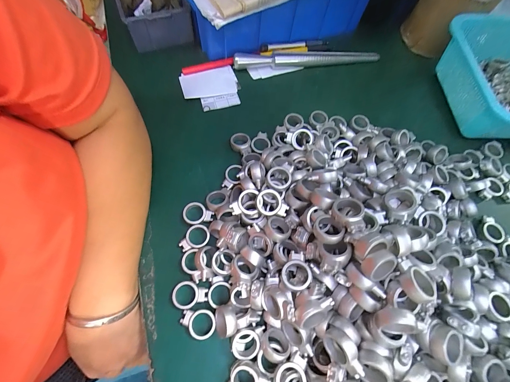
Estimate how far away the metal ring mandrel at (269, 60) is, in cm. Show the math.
Endpoints: (182, 69), (379, 56)
Physical size ≈ 31.0 cm
Apparent size = √((379 - 182)² + (69 - 56)²) = 197 px
Focal length ≈ 230 px
Depth = focal length · physical size / apparent size = 230 · 31.0 / 197 = 36.2 cm
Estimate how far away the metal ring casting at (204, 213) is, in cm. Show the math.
Endpoints: (182, 213), (213, 213)
Physical size ≈ 3.6 cm
Apparent size = 213 - 182 = 31 px
Depth = focal length · physical size / apparent size = 230 · 3.6 / 31 = 26.7 cm
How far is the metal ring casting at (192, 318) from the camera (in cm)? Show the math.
Endpoints: (180, 322), (215, 322)
Physical size ≈ 3.5 cm
Apparent size = 215 - 180 = 35 px
Depth = focal length · physical size / apparent size = 230 · 3.5 / 35 = 23.0 cm
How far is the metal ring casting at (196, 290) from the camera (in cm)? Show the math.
Endpoints: (171, 297), (206, 297)
Physical size ≈ 3.6 cm
Apparent size = 206 - 171 = 35 px
Depth = focal length · physical size / apparent size = 230 · 3.6 / 35 = 23.7 cm
